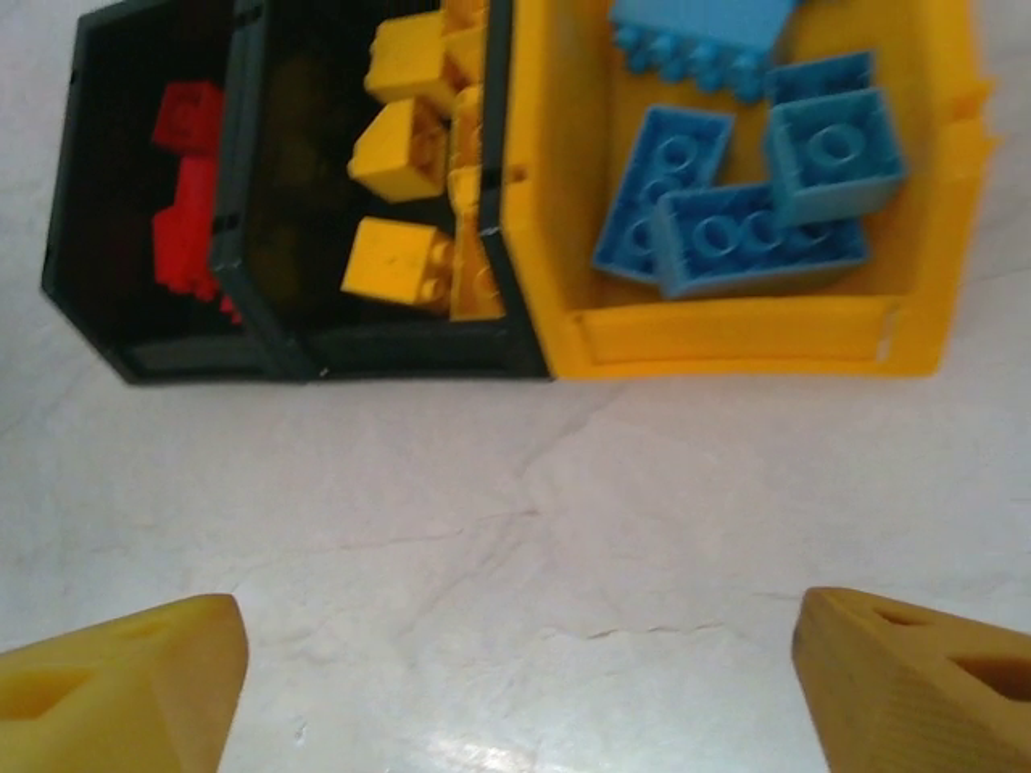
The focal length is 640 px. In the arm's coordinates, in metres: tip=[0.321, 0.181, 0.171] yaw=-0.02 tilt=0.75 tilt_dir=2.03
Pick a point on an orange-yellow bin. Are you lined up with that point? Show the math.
Orange-yellow bin: pixel (725, 338)
Going straight down, the gripper lands at: (685, 557)
Error right in the image ~ 0.024 m
Error up in the image ~ 0.069 m
Image right, in the arm's axes = (cos(yaw), sin(yaw)) = (cos(-0.02), sin(-0.02)) = (1.000, -0.020)
Image up, in the arm's axes = (-sin(yaw), cos(yaw)) = (0.020, 1.000)
Move = error right * image right + error up * image up = 0.024 * (1.000, -0.020) + 0.069 * (0.020, 1.000) = (0.025, 0.069) m
Target = tip + move = (0.321, 0.181) + (0.025, 0.069) = (0.346, 0.250) m
Length of the move = sqrt(0.025**2 + 0.069**2) = 0.073 m
Lined up (within 0.02 m)? 0.073 >= 0.02, so no
